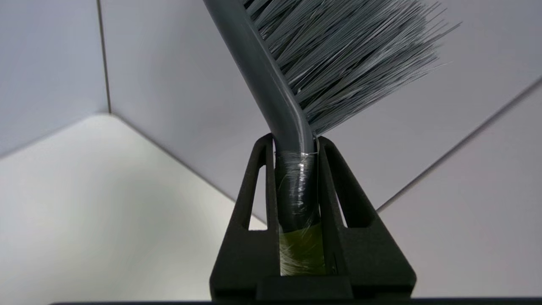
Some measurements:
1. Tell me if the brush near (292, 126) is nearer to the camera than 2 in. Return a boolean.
false
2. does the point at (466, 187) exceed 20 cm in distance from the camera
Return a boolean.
true
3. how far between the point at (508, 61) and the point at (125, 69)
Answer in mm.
429 mm
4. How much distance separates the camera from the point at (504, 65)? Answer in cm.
22.8 cm
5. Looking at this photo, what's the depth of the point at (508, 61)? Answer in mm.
226 mm
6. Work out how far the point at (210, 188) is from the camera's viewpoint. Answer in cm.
42.8 cm
